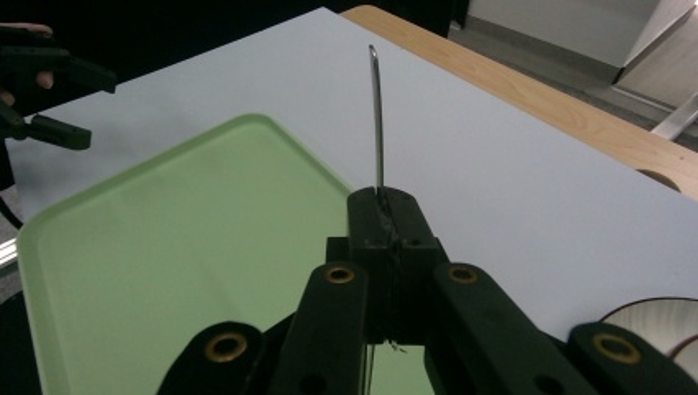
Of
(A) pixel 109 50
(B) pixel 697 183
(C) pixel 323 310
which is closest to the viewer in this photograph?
(C) pixel 323 310

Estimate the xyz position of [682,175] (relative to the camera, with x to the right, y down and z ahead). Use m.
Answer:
(0.345, -0.023, 0.367)

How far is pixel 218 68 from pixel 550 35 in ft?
5.140

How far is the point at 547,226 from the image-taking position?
1.030ft

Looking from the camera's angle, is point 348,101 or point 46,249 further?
point 348,101

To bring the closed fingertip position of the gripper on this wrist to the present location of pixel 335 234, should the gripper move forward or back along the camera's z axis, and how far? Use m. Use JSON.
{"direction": "forward", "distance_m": 0.208}

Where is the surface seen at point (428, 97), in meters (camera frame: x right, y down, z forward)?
(0.099, -0.122, 0.441)

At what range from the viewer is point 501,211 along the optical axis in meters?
0.327

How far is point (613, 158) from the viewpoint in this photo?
0.358 metres

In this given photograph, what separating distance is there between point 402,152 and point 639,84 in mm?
1559

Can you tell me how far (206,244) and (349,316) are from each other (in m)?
0.292

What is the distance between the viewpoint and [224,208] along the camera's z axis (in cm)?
34.7

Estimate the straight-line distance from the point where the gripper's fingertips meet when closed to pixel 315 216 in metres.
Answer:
0.225

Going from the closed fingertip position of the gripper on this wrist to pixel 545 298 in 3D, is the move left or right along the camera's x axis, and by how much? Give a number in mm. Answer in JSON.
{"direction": "right", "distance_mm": 143}

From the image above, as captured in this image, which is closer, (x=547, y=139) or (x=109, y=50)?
(x=547, y=139)

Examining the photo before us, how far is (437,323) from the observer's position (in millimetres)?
73

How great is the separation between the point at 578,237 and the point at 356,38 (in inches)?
16.16

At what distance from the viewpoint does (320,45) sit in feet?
1.767

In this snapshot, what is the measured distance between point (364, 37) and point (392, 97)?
16.3 centimetres

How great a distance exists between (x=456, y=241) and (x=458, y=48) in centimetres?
37.0

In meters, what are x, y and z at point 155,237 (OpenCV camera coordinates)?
(-0.178, 0.038, 0.329)

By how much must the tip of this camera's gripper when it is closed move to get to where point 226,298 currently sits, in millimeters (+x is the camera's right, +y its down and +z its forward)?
(-107, 75, 175)

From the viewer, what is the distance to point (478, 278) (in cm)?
7.1

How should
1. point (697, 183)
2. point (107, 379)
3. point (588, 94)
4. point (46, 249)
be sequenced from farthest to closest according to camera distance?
1. point (588, 94)
2. point (697, 183)
3. point (46, 249)
4. point (107, 379)

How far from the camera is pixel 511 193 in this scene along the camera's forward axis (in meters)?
0.339

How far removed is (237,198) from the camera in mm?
355
